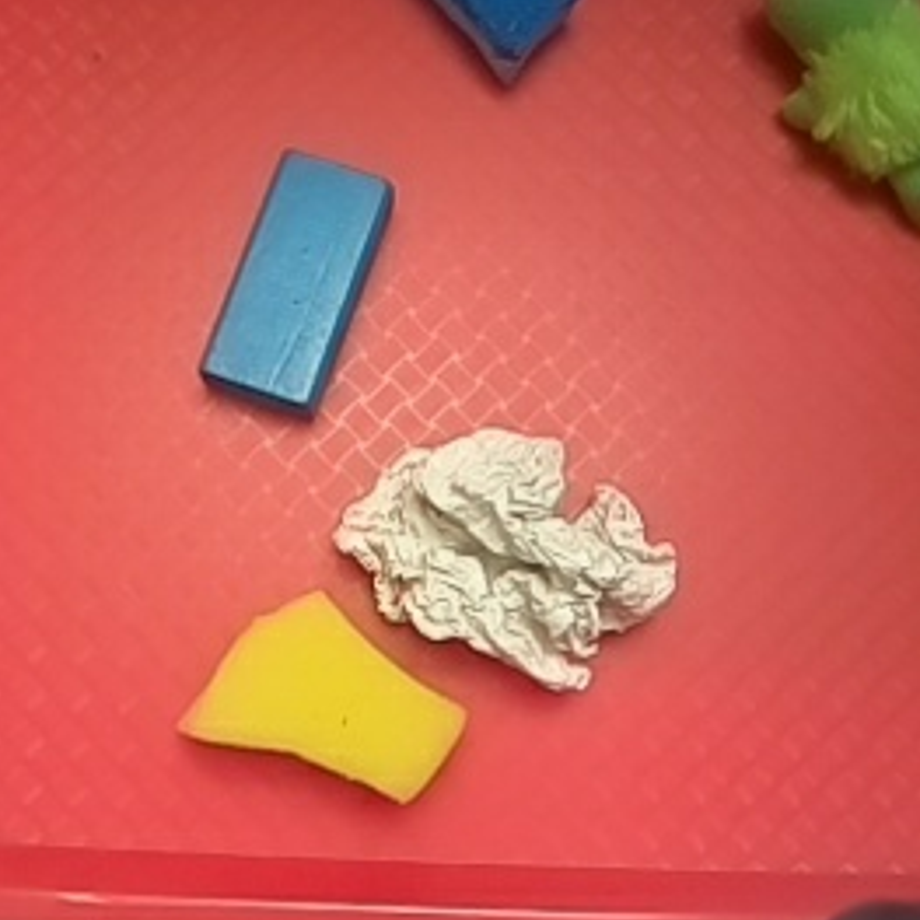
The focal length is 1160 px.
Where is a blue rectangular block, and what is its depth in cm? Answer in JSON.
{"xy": [299, 274], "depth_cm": 29.8}
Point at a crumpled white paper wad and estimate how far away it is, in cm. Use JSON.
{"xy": [505, 557], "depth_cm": 28.7}
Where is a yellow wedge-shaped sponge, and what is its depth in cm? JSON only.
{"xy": [323, 704], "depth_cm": 28.8}
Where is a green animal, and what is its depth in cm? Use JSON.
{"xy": [879, 75], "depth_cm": 28.5}
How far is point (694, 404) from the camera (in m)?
0.304
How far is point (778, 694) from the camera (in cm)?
29.7
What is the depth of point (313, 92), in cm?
31.2
